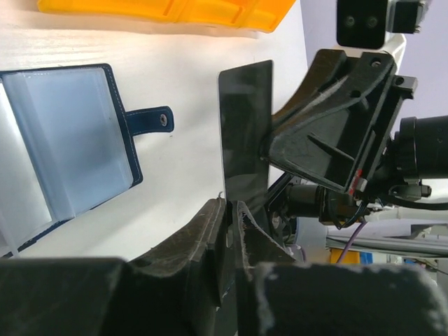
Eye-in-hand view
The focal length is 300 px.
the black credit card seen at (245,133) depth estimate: 15.2 centimetres
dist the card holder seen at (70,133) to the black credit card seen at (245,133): 13.1 centimetres
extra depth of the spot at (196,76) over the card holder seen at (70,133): 14.2 centimetres
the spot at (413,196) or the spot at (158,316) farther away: the spot at (413,196)
